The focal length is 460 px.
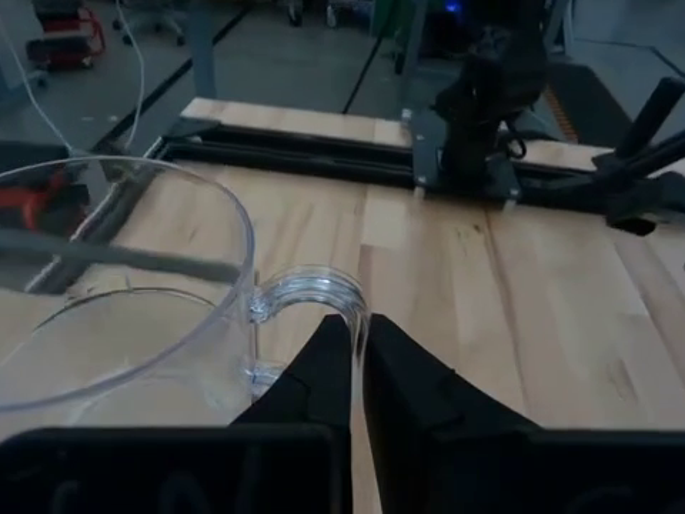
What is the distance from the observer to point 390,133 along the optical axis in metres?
0.682

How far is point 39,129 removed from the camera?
243.9cm

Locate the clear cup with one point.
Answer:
(74, 307)

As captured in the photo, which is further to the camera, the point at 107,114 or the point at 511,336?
the point at 107,114

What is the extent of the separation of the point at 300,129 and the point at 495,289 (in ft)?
1.213

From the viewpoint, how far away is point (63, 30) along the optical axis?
3175mm

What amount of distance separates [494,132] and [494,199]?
0.076 metres

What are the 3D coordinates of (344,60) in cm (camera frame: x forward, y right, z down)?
(369.0, 1.3, -156.0)

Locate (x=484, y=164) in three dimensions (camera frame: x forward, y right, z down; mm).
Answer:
(551, 166, -108)

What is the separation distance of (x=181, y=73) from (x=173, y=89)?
9.86 inches

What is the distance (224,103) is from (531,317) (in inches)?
21.35

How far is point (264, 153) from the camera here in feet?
1.900

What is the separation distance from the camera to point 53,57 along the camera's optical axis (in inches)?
119.19

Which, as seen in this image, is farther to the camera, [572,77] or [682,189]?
[572,77]

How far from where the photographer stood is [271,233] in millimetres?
482

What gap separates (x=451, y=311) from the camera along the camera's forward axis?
1.388 ft

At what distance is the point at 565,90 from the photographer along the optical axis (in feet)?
10.984

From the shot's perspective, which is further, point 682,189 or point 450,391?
point 682,189
